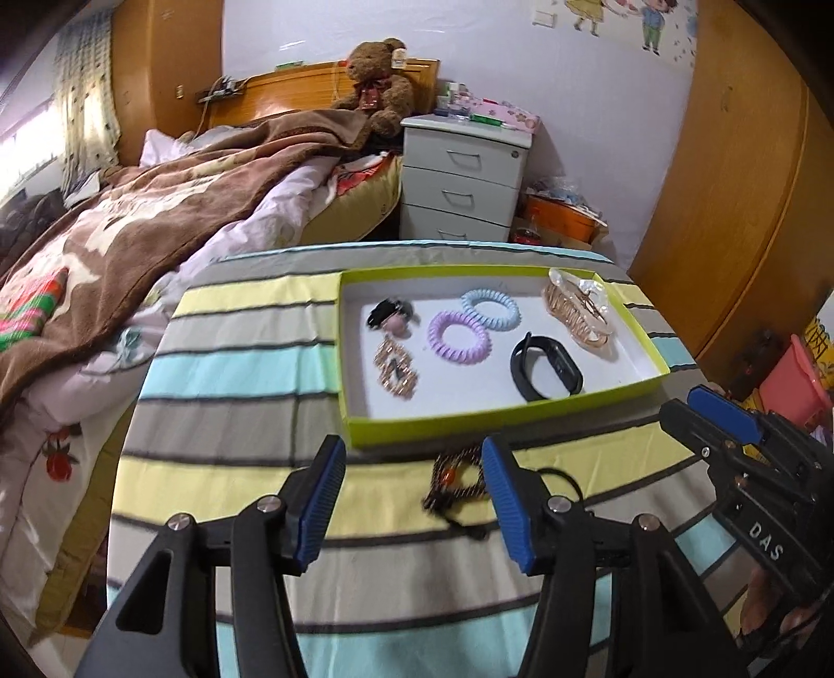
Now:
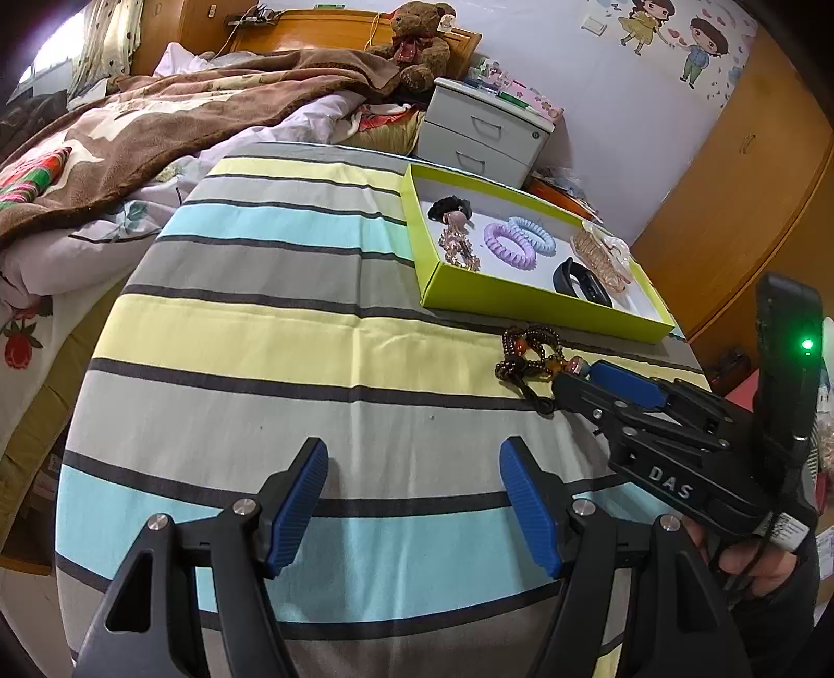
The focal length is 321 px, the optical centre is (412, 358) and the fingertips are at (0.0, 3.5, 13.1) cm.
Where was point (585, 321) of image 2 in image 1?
[541, 415]
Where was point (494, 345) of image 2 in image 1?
[425, 474]
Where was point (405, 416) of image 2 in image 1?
[330, 560]
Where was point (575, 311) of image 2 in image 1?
[521, 414]
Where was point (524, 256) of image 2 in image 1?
[472, 348]
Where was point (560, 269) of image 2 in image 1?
[518, 350]
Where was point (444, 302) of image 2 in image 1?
[372, 440]
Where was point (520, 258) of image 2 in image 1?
[466, 353]
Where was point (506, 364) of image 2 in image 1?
[428, 501]
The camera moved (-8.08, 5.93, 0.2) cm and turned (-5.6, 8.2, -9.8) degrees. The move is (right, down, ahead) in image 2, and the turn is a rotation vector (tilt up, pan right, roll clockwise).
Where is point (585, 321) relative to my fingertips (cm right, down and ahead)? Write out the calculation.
Same point in image 1: (541, 415)
Lens distortion: too large to triangulate
Depth by eye ~ 22.2 cm
Right of the camera ~ 13.4 cm
Down from the camera ~ -2.9 cm
Offset = (right, down, depth) - fingertips = (13.4, -2.9, 22.2) - (0.0, 3.5, 13.1) = (13.4, -6.4, 9.1) cm
Between the fingers? no
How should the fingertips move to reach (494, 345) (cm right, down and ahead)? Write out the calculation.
Same point in image 1: (425, 474)
Lens distortion: small
Corrected for the turn = (425, 474) rotated by (5.6, -8.2, 9.8) degrees = (362, 437)
Shift in x = 362 - 494 = -132 px
Pixels from centre = 362 - 412 = -50 px
Depth = (focal length * move right - pixels from centre * move ahead) / shift = (321 * (-8.08) - (-50) * 0.2) / (-132) = (-2593.68 - (-10)) / (-132) = -2583.68 / (-132) = 19.6 cm
Right of the camera = (x - centre x) * depth / focal length = (494 - 412) * 19.6 / 321 = 5.0 cm
Down from the camera = (y - centre y) * depth / focal length = (345 - 358) * 19.6 / 321 = -0.8 cm
Offset = (right, down, depth) - fingertips = (5.0, -0.8, 19.6) - (0.0, 3.5, 13.1) = (5.0, -4.3, 6.5) cm
Between the fingers? no
